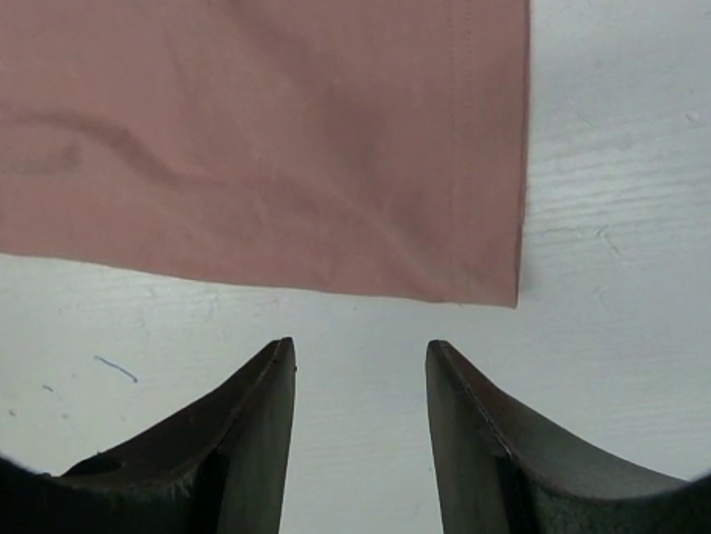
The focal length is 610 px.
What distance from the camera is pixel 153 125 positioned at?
0.246 metres

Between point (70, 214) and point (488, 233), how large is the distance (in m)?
0.180

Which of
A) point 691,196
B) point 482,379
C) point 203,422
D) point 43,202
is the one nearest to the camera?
point 203,422

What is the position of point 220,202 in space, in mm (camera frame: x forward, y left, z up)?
(252, 56, 27)

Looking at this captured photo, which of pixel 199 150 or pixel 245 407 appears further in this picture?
pixel 199 150

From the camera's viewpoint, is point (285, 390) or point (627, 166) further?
point (627, 166)

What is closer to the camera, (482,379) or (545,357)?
(482,379)

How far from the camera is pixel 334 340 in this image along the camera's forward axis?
270 millimetres

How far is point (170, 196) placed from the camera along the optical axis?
25.5 cm

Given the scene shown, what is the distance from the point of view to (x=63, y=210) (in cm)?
26.6

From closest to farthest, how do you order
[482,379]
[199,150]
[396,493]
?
1. [482,379]
2. [199,150]
3. [396,493]

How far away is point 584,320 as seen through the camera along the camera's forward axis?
0.247 metres

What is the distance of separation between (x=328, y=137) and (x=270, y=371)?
0.138m

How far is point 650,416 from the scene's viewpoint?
0.257m

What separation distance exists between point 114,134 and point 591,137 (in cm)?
18.8

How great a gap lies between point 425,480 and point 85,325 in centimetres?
18.0

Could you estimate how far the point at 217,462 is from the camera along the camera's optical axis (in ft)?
0.251

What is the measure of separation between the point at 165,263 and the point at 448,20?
155 mm

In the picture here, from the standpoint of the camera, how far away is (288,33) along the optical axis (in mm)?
225

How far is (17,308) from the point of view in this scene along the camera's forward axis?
0.967ft

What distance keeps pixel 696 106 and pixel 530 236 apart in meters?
0.073

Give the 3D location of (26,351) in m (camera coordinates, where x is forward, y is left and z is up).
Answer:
(0.304, 0.165, -0.043)

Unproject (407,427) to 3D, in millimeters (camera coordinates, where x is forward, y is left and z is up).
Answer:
(280, -24, -75)
